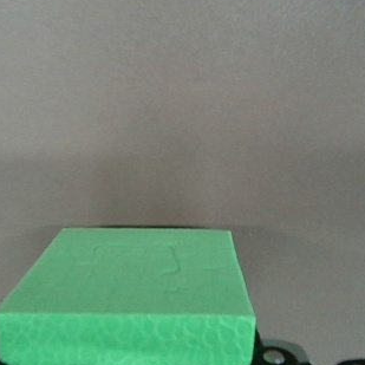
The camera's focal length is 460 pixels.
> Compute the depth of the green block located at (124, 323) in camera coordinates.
0.102 m
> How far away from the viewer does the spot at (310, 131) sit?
0.175 m
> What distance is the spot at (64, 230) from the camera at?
0.163 m
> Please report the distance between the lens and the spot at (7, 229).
0.178 m
